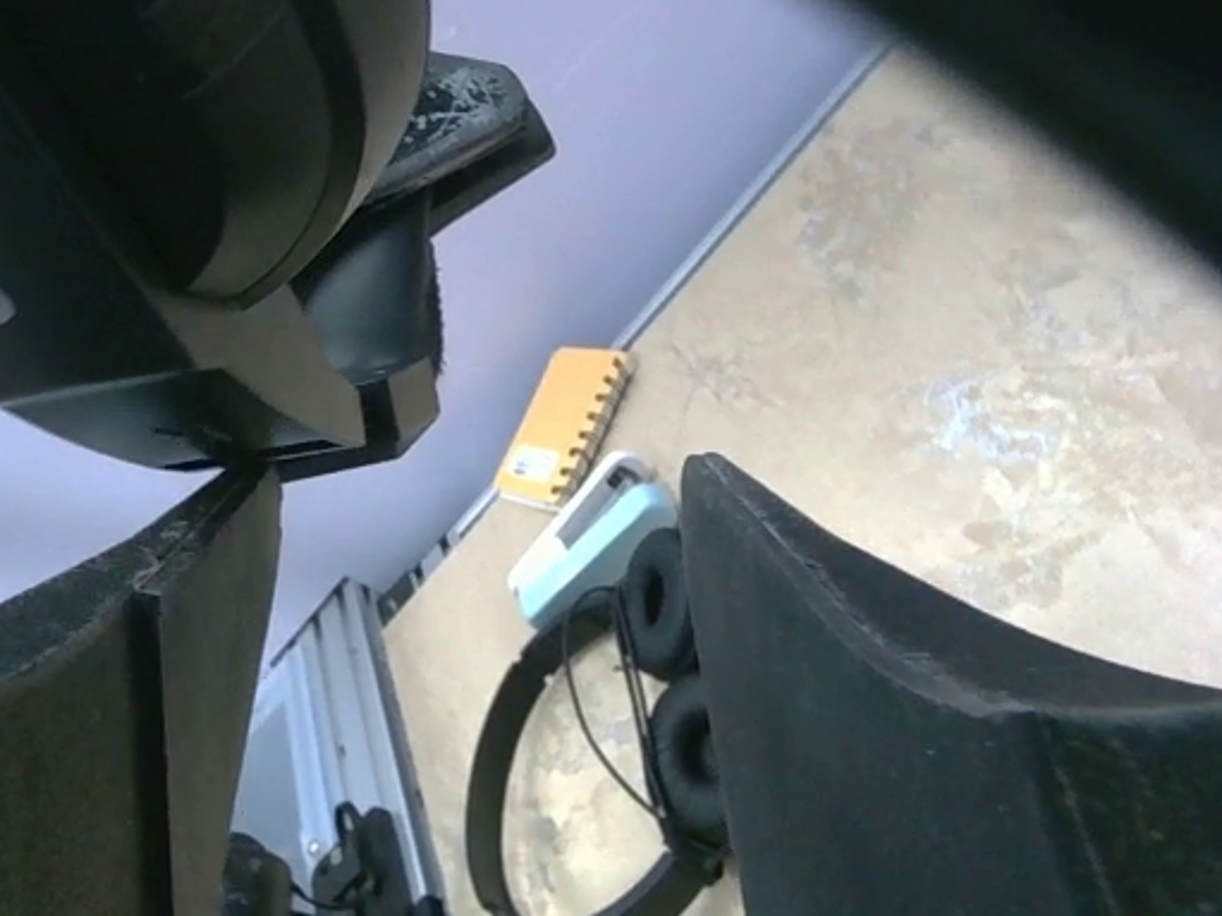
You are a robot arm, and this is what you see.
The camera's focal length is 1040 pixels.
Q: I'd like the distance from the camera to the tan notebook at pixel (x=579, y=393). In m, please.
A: 0.660m
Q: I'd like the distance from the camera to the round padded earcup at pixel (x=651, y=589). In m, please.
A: 0.478m
